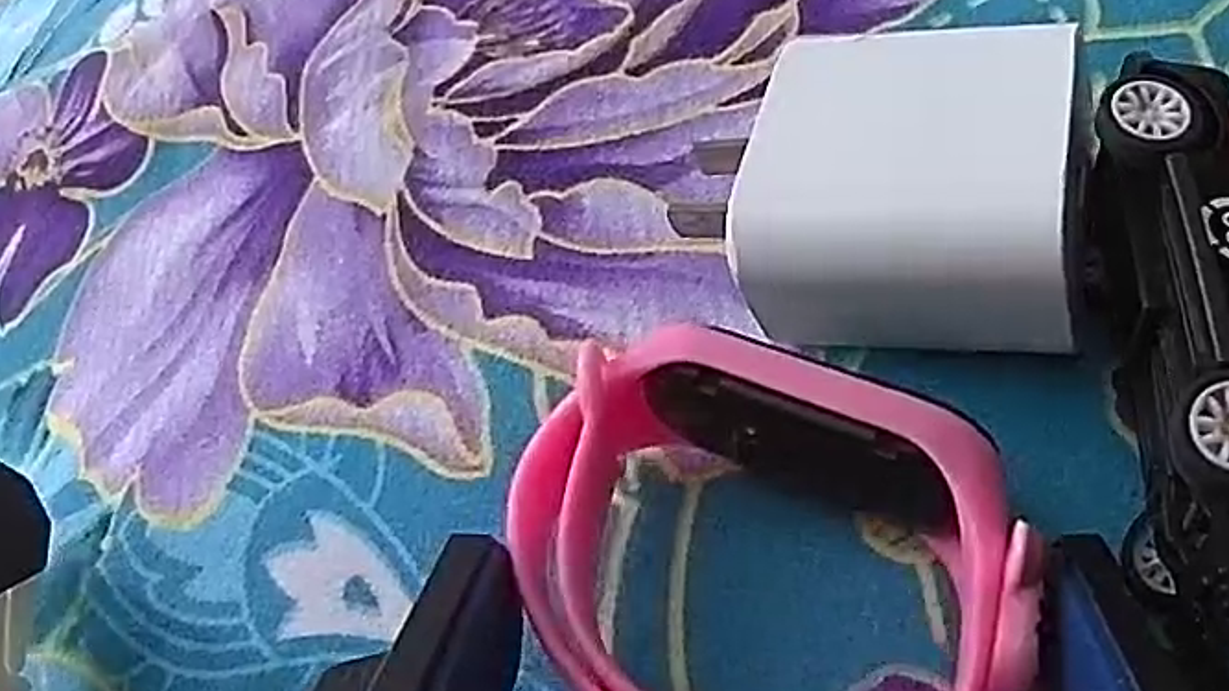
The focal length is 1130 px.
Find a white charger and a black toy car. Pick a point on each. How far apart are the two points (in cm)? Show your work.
White charger: at (920, 194), depth ~ 13.2 cm
Black toy car: at (1224, 332), depth ~ 10.9 cm
Gap in the image plane ~ 3.2 cm
Depth gap = 13.2 - 10.9 = 2.3 cm
Straight-line distance = sqrt(gap in the image plane**2 + depth gap**2) = sqrt(3.2**2 + 2.3**2) = 3.9 cm
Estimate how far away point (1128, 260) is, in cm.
12.4
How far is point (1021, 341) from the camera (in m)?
0.135
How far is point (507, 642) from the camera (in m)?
0.109
